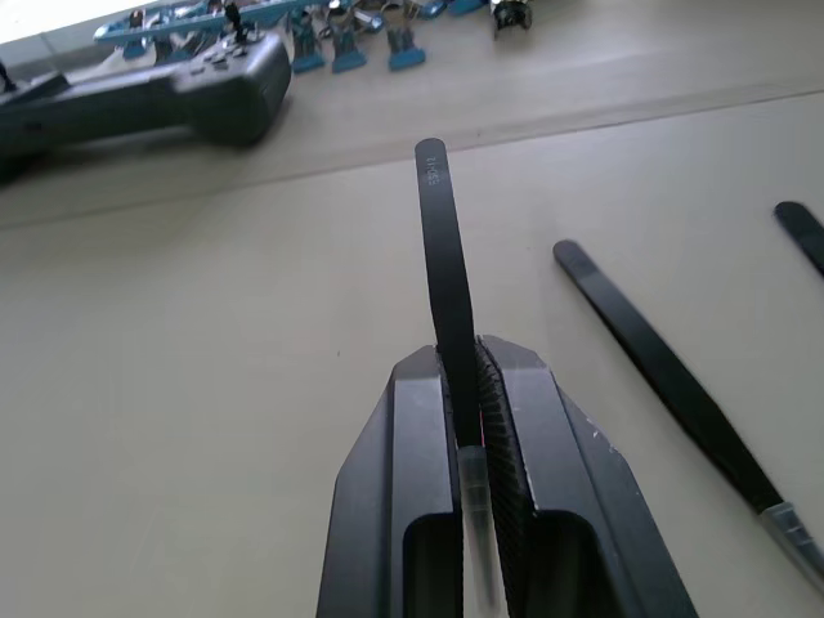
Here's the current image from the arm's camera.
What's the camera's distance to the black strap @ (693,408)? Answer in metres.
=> It's about 0.116 metres away.
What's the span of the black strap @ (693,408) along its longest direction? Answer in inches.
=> 3.3 inches.
